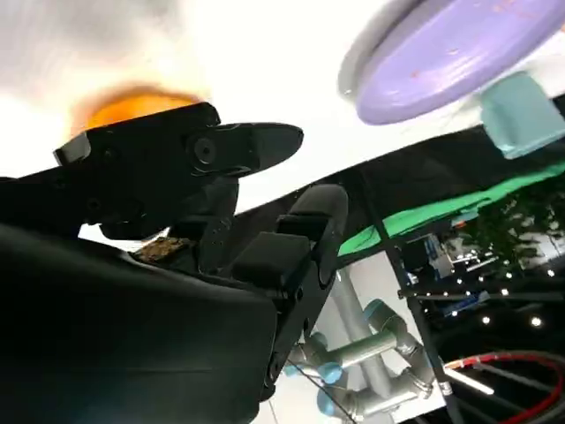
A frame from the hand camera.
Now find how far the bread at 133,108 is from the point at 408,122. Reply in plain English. The bread at 133,108 lies at a distance from the point at 408,122 of about 0.38 metres.
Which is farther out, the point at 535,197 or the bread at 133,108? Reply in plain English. Of the two, the point at 535,197 and the bread at 133,108, the farther is the point at 535,197.
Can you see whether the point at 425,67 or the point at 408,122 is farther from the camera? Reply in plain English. Of the point at 425,67 and the point at 408,122, the one farther from the camera is the point at 408,122.
